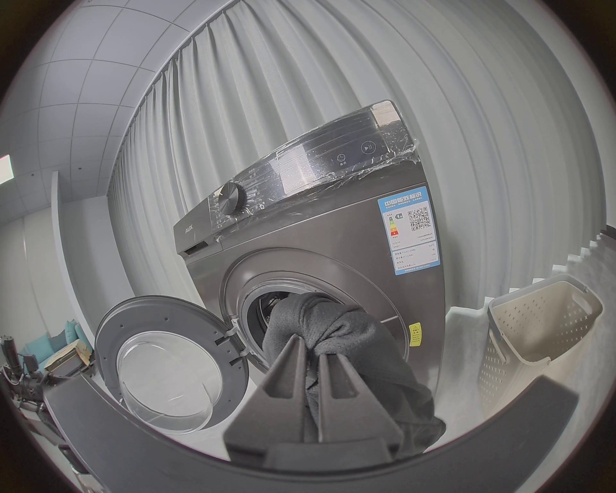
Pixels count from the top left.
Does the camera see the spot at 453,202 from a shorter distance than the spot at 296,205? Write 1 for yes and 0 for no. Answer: 0
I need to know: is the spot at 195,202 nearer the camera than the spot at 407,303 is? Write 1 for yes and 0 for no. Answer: 0
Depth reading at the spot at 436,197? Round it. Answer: 0.61 m
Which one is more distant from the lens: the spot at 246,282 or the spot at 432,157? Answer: The spot at 432,157
